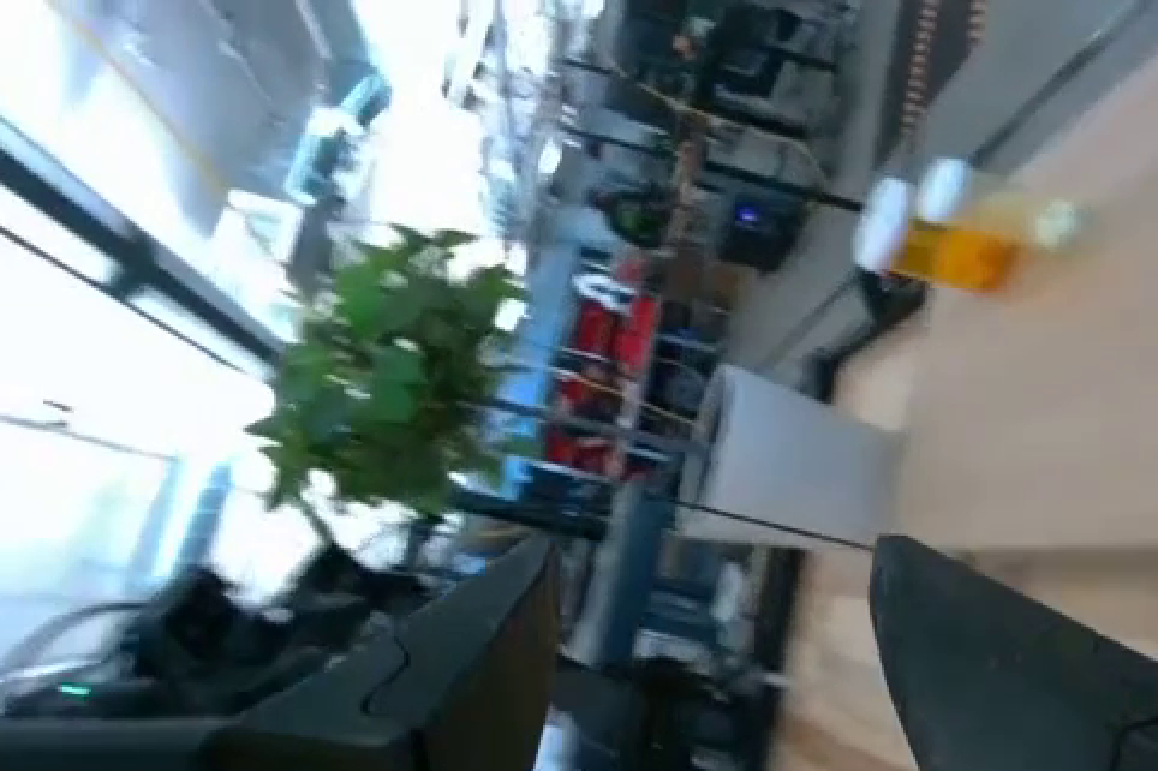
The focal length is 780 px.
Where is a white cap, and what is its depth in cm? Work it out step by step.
Pixel: (887, 207)
Opposite edges: (868, 270), (898, 179)
Size in pixels = √((898 - 868)² + (270 - 179)²) = 96 px
Physical size ≈ 4.7 cm
Depth = focal length × physical size / size in pixels = 780 × 4.7 / 96 = 38.2 cm
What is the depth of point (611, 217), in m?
4.098
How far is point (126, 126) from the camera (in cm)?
266.4
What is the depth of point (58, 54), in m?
2.382
